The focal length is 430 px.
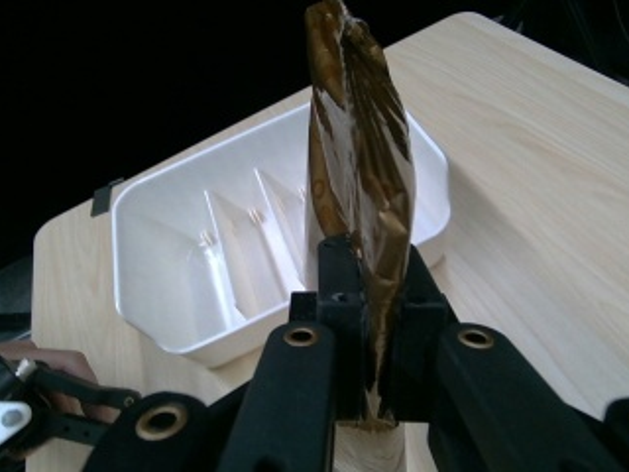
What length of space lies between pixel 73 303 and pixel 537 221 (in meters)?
0.43

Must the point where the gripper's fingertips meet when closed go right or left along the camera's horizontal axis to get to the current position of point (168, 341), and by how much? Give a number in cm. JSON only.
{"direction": "left", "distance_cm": 11.3}

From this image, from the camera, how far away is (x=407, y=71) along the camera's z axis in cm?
49.7

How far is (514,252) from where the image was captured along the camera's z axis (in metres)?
0.32

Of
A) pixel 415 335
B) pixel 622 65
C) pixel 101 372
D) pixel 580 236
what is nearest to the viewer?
pixel 415 335

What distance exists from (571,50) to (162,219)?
57.10 inches

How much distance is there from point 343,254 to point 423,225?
272 mm

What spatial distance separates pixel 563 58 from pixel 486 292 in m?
0.29

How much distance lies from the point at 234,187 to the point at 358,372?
1.037 ft

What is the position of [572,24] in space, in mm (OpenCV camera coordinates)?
(772, -631, 1258)

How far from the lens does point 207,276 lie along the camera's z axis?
0.39m

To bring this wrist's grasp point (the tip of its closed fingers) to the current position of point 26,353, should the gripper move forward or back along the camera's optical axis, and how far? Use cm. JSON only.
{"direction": "forward", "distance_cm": 13.3}

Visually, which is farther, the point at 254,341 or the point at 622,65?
the point at 622,65

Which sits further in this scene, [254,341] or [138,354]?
[138,354]

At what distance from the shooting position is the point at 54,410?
0.23 m

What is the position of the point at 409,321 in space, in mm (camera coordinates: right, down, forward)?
(17, 15, 77)

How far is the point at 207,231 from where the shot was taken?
401mm

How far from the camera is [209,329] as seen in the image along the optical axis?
1.149 feet

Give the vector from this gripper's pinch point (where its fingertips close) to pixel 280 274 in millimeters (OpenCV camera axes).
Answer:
(-40, 24, 254)

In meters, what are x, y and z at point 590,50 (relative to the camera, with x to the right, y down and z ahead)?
(0.833, -0.561, 1.270)

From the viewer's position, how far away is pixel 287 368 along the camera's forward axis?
64 mm

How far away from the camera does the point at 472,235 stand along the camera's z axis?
0.34 meters

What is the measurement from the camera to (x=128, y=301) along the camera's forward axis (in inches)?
11.16

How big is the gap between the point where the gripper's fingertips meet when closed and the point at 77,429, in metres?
0.20

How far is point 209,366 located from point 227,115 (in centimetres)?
102.2

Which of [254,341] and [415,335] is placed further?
[254,341]

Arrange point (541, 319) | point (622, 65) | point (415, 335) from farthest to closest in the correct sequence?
point (622, 65) → point (541, 319) → point (415, 335)
